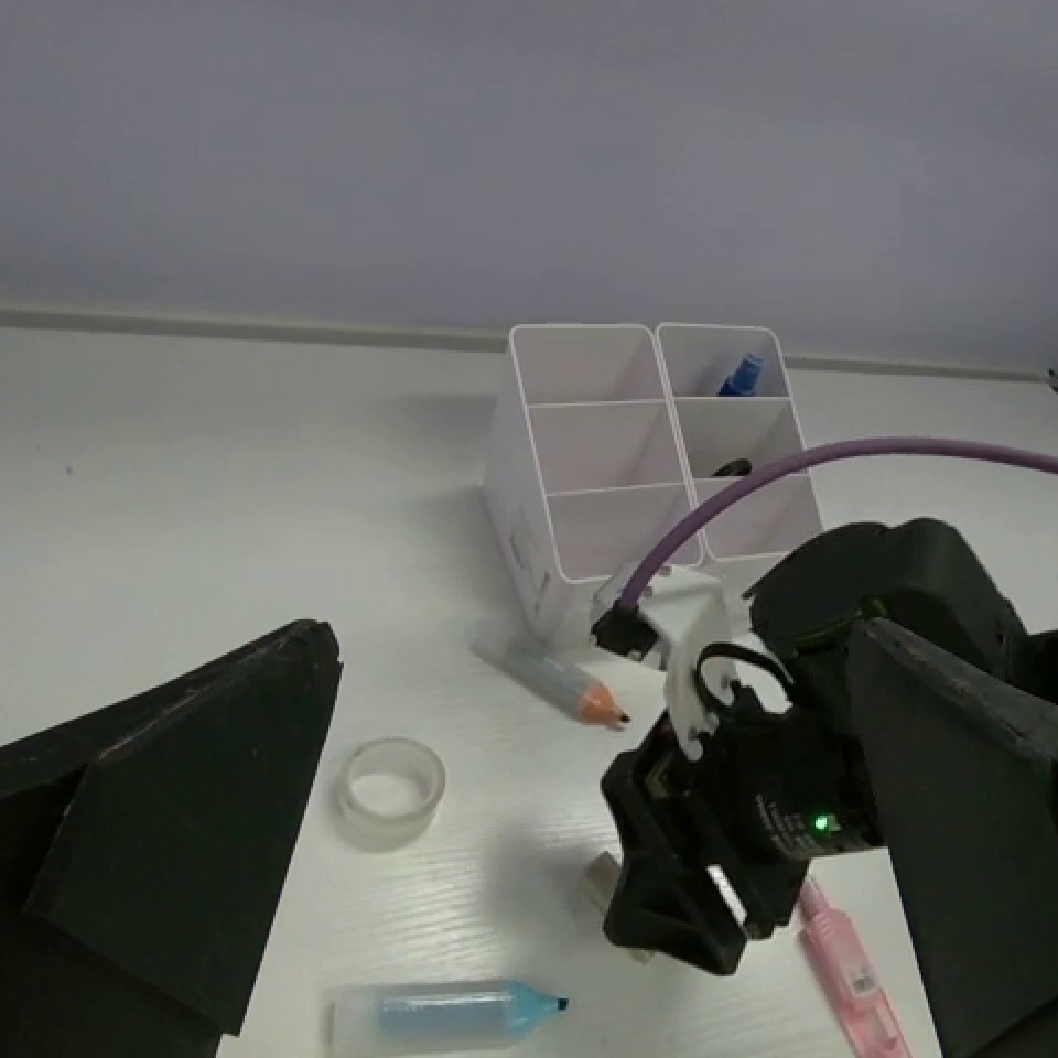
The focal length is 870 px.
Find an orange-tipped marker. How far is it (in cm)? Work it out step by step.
Pixel: (508, 649)
Edge pixels: (481, 631), (625, 724)
Span in pixels = sqrt((625 - 481)^2 + (724 - 631)^2) = 171 px
Actual span ≈ 10.3 cm
Depth = focal length * actual span / span in pixels = 870 * 10.3 / 171 = 52.4 cm
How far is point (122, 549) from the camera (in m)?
0.488
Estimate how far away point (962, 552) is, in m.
0.275
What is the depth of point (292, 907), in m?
0.393
